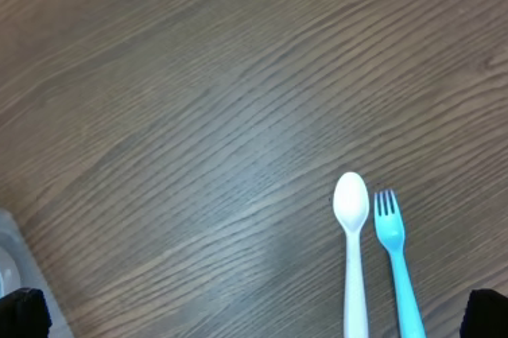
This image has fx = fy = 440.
[request] How far are the tips of the gripper jaws from the blue fork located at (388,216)? Report lengths in meters. Roughly is fine. Just the number.
[reply] 0.34
[request] Looking down from my wrist, is the white spoon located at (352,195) off to my left?
[reply] Nope
[request] How far is it, along the gripper's heading, from the fingertips to the white spoon? Report lengths in meters. Roughly is fine. Just the number.
[reply] 0.28
